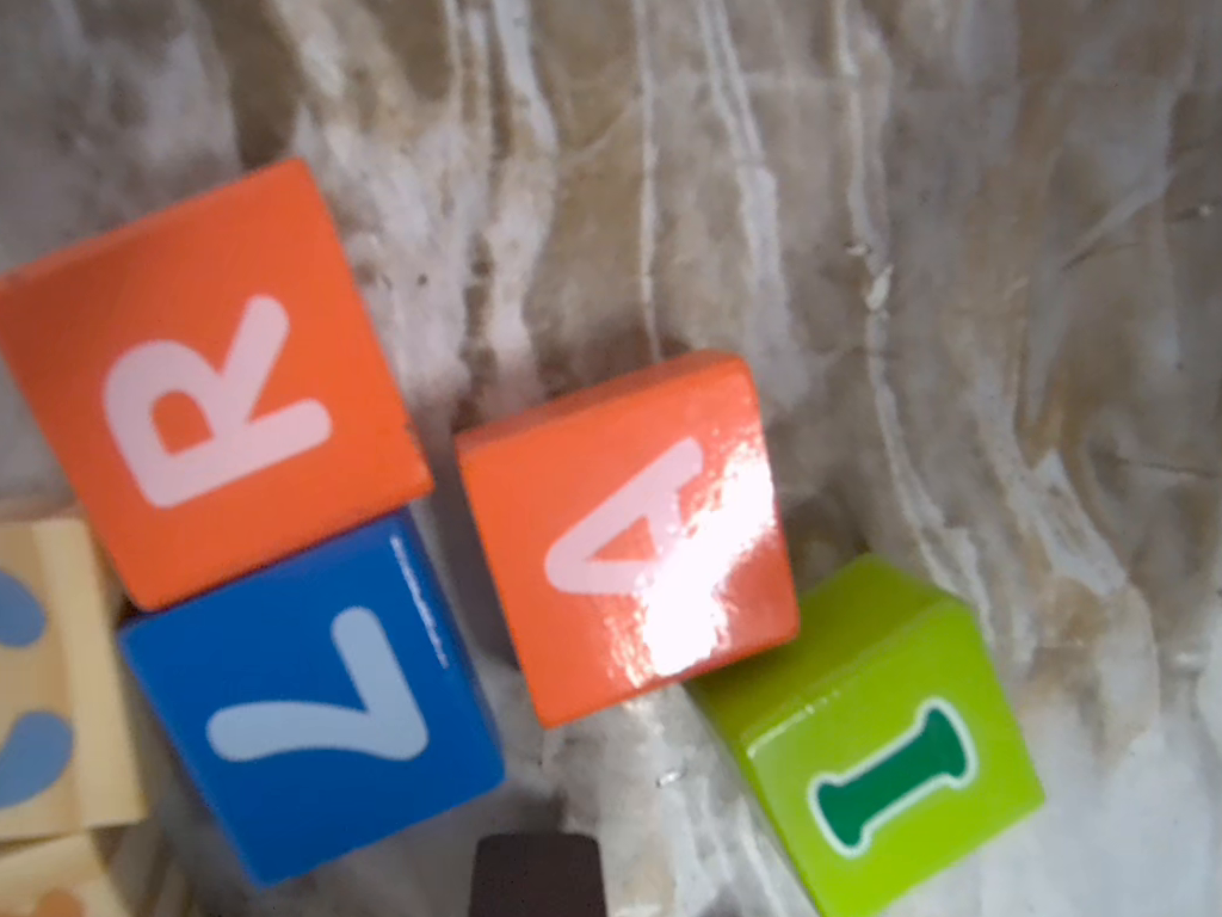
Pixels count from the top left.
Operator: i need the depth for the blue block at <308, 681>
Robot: Close to 80 millimetres.
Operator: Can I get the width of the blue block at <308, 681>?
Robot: Roughly 29 millimetres.
